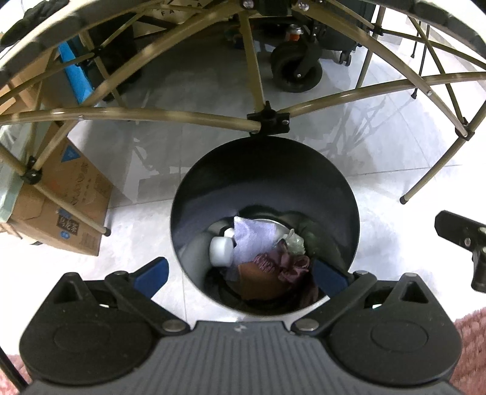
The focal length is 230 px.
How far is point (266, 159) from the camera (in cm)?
32.3
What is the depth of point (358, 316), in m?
0.058
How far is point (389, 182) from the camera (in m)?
0.556
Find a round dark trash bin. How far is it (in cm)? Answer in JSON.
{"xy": [264, 170], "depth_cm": 34.2}
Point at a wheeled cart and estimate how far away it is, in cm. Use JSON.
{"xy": [296, 70], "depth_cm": 62.0}
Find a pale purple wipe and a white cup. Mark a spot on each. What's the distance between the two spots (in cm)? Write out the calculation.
Pale purple wipe: pixel (255, 239), depth: about 47.7 cm
White cup: pixel (221, 251), depth: about 43.0 cm
Offset in the image plane: about 6.9 cm
Depth offset = 47.7 - 43.0 = 4.7 cm
Distance = sqrt(offset in the image plane^2 + depth offset^2) = sqrt(6.9^2 + 4.7^2) = 8.3 cm
